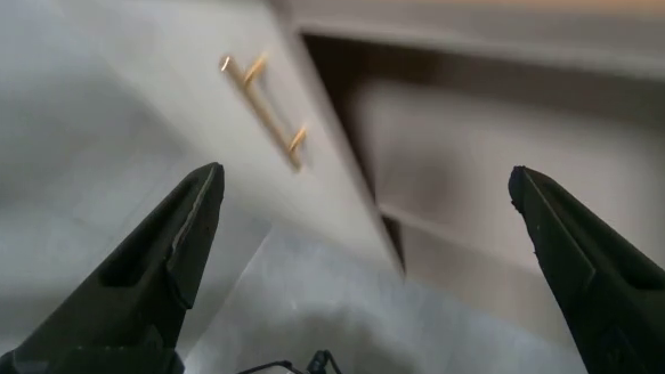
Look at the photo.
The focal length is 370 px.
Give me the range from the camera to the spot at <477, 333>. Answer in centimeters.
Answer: About 75.1 cm.
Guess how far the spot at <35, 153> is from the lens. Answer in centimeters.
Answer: About 54.1 cm.
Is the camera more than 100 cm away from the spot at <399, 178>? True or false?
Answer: False.
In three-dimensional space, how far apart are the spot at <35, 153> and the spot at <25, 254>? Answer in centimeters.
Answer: About 16.3 cm.
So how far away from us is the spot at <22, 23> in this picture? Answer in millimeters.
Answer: About 479 mm.
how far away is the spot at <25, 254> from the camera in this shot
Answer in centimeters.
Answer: About 57.8 cm.
